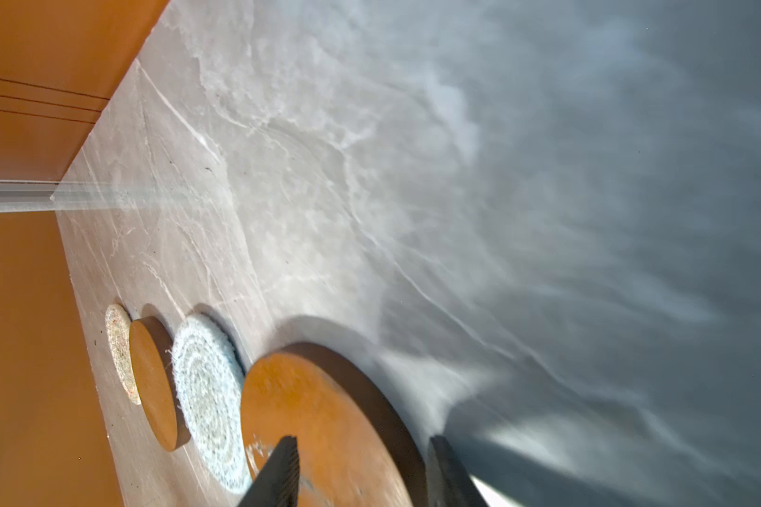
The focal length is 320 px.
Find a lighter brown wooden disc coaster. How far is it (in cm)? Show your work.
Location: (151, 341)
Edge pixels: (145, 317), (170, 451)
Span in the image = √((170 - 145)² + (451 - 317)²) = 136 px
Actual span ≈ 10.7 cm
Distance from the camera = focal length × actual span / span in the image = 320 × 10.7 / 136 = 25.2 cm
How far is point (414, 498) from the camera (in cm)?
9.5
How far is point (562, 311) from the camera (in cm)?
7.0
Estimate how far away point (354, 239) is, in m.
0.107
